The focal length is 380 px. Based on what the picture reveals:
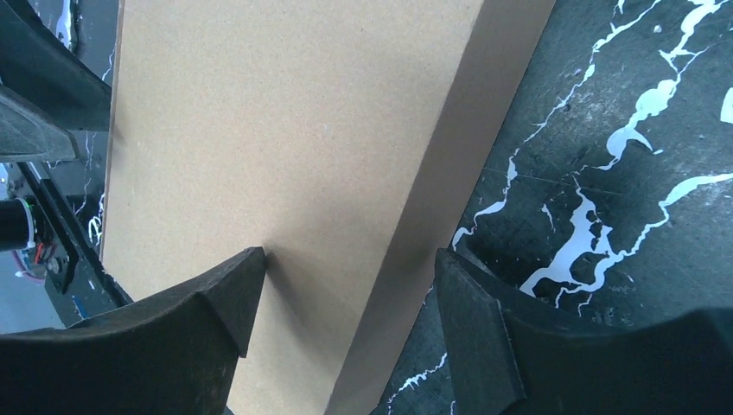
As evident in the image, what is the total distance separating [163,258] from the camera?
7.73 inches

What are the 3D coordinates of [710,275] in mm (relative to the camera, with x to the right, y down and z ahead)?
(115, 21, 124)

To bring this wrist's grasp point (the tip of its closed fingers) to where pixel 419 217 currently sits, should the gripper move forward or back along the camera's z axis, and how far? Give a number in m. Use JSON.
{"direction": "back", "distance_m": 0.020}

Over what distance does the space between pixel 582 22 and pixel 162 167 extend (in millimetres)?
194

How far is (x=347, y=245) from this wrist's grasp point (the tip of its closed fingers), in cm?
2.1

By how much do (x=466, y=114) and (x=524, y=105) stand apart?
0.04 m

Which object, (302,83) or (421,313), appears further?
(421,313)

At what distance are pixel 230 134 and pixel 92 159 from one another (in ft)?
1.00

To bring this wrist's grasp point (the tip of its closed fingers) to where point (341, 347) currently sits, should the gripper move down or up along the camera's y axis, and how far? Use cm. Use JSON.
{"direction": "down", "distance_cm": 3.2}

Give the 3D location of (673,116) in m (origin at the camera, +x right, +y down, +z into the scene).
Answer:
(0.103, -0.032, 0.125)

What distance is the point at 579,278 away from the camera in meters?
0.15

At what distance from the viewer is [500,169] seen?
158 mm

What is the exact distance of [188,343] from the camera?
85mm

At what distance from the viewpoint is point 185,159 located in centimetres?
17.5

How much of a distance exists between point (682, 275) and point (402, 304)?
0.330 feet

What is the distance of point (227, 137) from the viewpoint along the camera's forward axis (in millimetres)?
156

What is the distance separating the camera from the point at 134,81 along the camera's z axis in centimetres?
19.1

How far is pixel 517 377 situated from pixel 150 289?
203 mm

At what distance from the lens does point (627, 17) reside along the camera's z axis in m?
0.13

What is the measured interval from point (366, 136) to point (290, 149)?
0.111 feet

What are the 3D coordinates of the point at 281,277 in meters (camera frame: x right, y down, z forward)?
(-0.034, 0.026, 0.149)

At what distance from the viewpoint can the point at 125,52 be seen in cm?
19.2

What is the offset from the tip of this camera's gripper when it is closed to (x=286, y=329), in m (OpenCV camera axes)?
(-0.025, 0.030, 0.002)

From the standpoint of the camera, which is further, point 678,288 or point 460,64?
point 678,288

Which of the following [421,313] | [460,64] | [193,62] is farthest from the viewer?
[421,313]

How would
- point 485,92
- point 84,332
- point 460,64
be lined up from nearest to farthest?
point 84,332
point 460,64
point 485,92

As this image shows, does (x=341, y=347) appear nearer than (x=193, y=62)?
Yes
